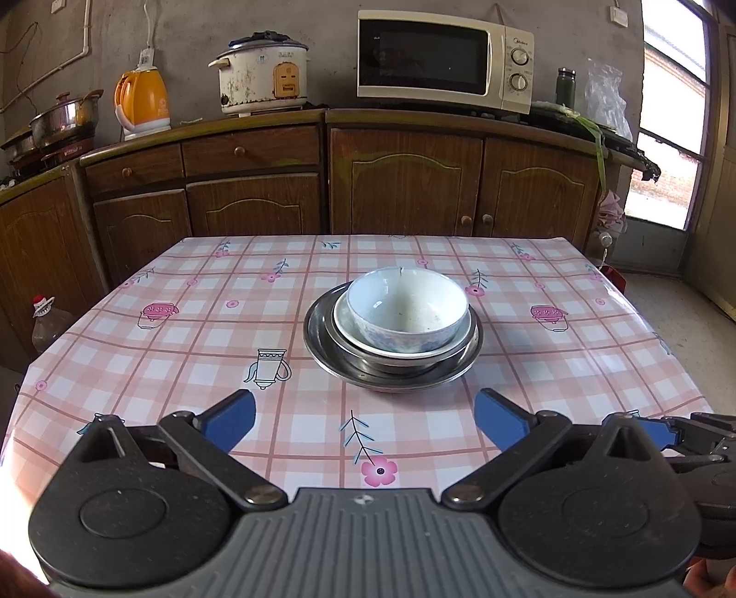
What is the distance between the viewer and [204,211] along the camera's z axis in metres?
0.812

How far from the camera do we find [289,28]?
88.0 cm

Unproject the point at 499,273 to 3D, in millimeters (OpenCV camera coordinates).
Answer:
(234, -69, 565)

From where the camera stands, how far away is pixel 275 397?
34.5 cm

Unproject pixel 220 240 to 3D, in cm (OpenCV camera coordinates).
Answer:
(-30.3, -15.3, 66.1)

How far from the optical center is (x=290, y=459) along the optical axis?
0.286m

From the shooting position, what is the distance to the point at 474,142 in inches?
27.97

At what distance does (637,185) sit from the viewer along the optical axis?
1334 millimetres

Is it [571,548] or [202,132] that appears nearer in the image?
[571,548]

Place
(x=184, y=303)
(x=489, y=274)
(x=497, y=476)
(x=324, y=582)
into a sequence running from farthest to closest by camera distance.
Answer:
1. (x=489, y=274)
2. (x=184, y=303)
3. (x=497, y=476)
4. (x=324, y=582)

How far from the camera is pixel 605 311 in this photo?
0.469 metres

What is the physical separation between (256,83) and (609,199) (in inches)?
45.66

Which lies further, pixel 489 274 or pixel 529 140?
pixel 529 140

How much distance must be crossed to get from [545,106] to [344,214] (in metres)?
0.688

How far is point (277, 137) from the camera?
0.714 m

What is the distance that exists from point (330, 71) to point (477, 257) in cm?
89.9

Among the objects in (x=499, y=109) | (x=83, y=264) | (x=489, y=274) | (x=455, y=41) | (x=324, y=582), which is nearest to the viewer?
(x=324, y=582)

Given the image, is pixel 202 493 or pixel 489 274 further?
pixel 489 274

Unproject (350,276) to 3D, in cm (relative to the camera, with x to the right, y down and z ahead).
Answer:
(-2.3, -5.9, 54.5)

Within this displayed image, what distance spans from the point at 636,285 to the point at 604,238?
1.030 m

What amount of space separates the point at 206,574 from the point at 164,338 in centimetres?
44.7

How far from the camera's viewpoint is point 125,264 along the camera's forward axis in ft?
2.897

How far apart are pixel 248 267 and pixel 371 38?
62.4cm
